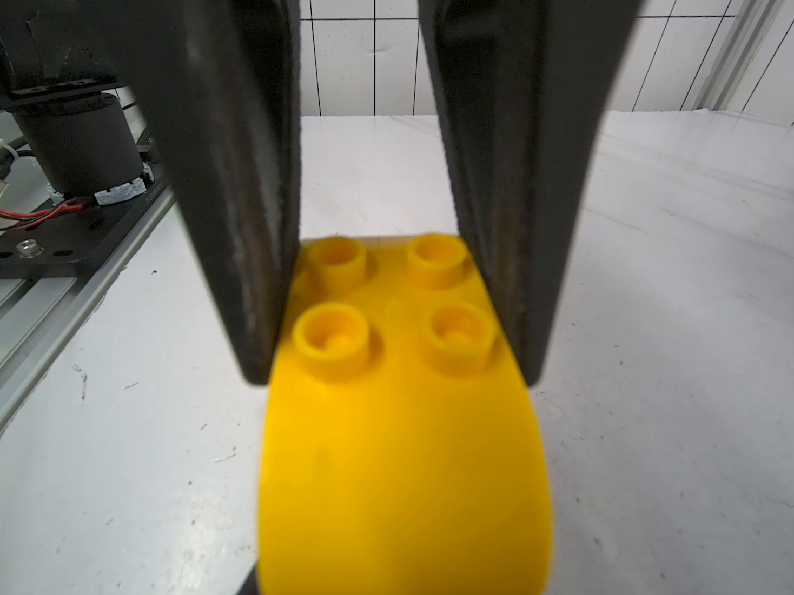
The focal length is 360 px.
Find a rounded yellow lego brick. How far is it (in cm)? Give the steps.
Pixel: (330, 332)
Edge pixels: (330, 301), (330, 380)
Span in the image = 380 - 301 = 79 px
Actual span ≈ 1.2 cm
Depth = focal length * actual span / span in the image = 360 * 1.2 / 79 = 5.5 cm
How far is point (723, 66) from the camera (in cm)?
53.5
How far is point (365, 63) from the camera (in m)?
0.509
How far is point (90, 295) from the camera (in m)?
0.207
